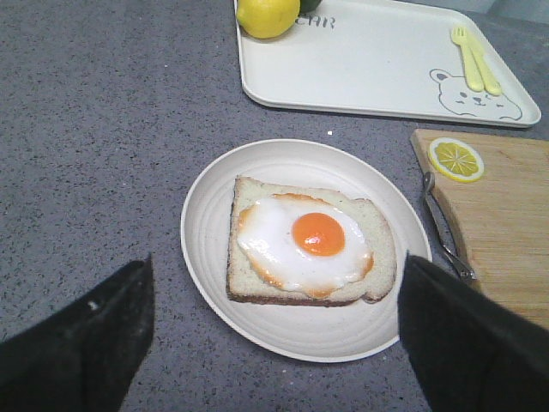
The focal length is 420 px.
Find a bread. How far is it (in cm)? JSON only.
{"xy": [246, 287], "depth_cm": 29.5}
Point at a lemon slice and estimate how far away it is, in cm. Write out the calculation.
Location: (452, 156)
Opposite edges: (428, 146), (482, 173)
Size in pixels = sqrt((482 - 428)^2 + (173 - 146)^2) = 60 px
Actual size: about 5.8 cm
Distance from the camera = focal length * actual size / size in pixels = 420 * 5.8 / 60 = 40.6 cm
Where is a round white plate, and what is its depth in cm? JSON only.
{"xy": [352, 332], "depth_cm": 30.2}
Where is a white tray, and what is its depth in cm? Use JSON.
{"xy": [380, 57], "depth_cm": 55.2}
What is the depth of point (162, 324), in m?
0.283
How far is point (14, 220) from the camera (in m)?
0.310
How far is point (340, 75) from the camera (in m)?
0.510
